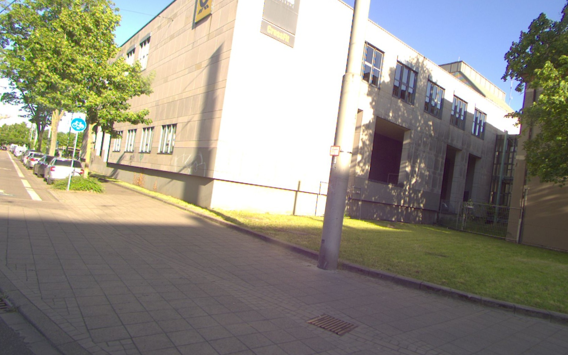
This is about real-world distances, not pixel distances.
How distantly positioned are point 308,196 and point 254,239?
9.57 meters

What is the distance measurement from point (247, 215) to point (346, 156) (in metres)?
8.44

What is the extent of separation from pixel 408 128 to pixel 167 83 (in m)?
16.0

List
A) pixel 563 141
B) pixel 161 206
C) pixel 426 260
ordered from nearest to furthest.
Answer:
pixel 426 260, pixel 563 141, pixel 161 206

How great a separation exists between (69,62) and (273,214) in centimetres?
1088

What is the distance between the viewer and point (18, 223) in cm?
797

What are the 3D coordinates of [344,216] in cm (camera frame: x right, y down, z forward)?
(124, 78, 720)

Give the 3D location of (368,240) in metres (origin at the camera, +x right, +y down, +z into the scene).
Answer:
(2.90, 2.07, 11.85)

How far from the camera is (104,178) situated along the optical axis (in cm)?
3047

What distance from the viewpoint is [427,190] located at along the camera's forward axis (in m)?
26.1

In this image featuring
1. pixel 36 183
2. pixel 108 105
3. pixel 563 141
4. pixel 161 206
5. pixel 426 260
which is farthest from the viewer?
pixel 36 183

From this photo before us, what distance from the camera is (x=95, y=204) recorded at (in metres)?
13.3

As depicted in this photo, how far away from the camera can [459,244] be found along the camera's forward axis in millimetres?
13939

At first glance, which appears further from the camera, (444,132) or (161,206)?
(444,132)

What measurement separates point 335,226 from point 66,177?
52.6 feet

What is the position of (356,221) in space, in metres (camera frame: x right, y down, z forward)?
(4.06, 2.37, 19.33)

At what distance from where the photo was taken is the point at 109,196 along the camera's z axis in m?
16.9

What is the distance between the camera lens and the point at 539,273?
923cm

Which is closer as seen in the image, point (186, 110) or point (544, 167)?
point (544, 167)

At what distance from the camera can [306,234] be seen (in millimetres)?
11638

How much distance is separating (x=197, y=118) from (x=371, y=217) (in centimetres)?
1218

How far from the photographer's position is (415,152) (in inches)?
976

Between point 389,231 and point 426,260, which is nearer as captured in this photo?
point 426,260
